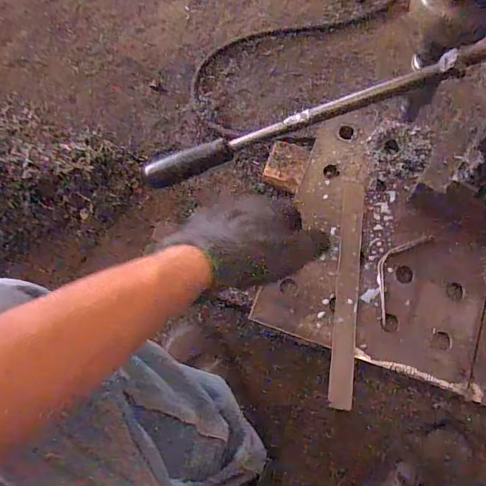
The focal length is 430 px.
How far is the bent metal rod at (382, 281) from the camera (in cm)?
61.2
